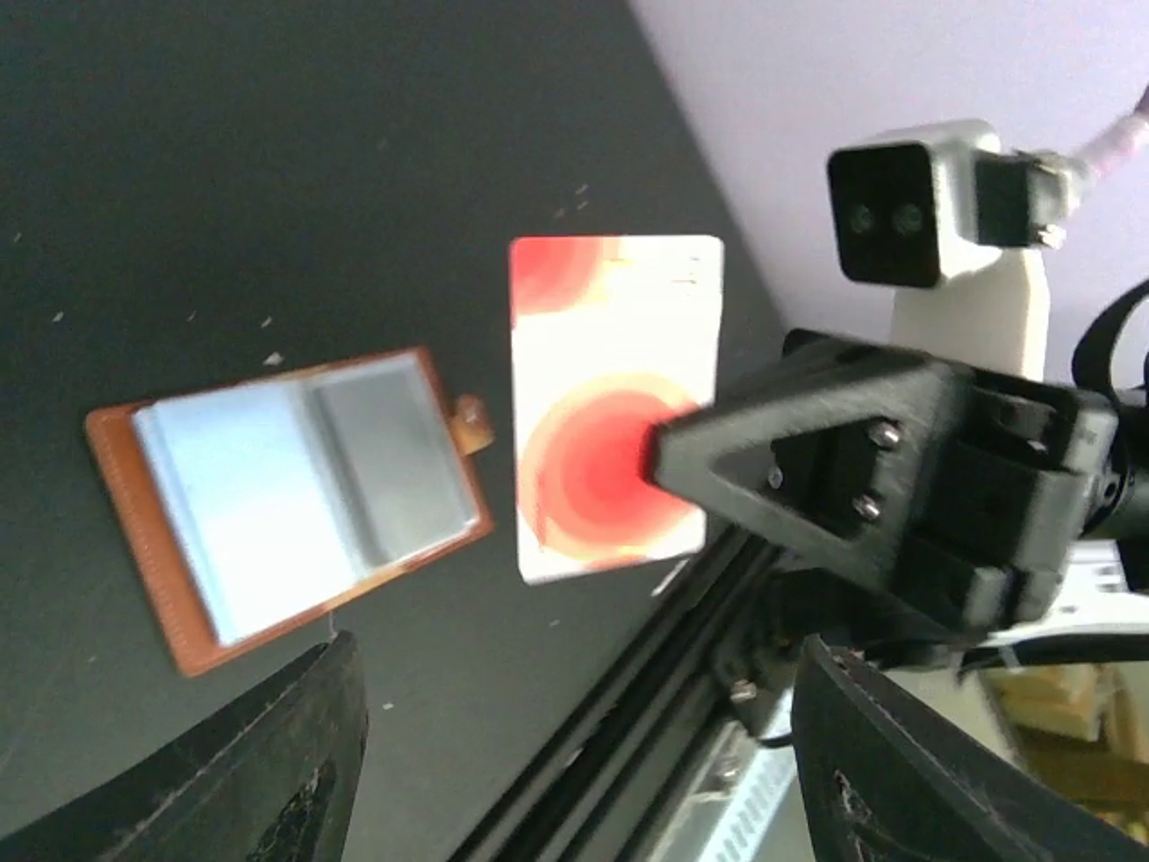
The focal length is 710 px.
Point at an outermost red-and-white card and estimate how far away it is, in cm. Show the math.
Position in the image: (616, 315)
Opposite edges: (616, 238), (622, 564)
Size in the image = √((622 − 616)² + (564 − 238)²) = 326 px
Physical size ≈ 8.3 cm
Depth = focal length × physical size ÷ size in the image = 710 × 8.3 ÷ 326 = 18.1 cm
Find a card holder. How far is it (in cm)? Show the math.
Position in the image: (381, 435)
Opposite edges: (132, 548), (483, 412)
Size in the image = √((483 − 132)² + (548 − 412)²) = 376 px
Physical size ≈ 17.9 cm
Depth = focal length × physical size ÷ size in the image = 710 × 17.9 ÷ 376 = 33.8 cm
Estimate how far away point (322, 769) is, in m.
0.082
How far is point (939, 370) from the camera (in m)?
0.179
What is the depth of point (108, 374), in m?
0.265
